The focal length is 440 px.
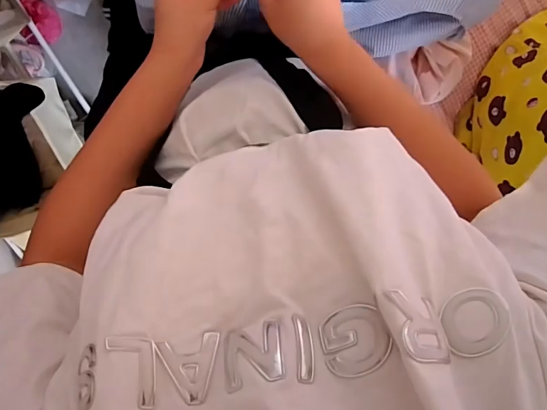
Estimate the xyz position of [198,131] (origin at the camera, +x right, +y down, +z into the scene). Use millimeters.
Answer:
(-59, -58, 339)

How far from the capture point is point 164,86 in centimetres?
33.7

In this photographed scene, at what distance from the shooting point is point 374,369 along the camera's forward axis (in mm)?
167

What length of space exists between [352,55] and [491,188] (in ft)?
0.57

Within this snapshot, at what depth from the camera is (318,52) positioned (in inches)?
12.85

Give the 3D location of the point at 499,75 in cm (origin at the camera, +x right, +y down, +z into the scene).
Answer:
(37.6, -19.6, 62.3)

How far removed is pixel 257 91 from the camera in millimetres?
351

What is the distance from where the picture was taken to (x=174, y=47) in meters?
0.33

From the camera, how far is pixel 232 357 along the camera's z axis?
0.18m

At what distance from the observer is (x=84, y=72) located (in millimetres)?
1054

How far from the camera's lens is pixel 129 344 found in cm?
17.5

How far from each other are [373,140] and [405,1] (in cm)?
33.2

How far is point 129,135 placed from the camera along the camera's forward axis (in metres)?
0.33

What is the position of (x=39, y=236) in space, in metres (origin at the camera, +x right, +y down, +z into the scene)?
(-0.189, 0.030, 0.320)
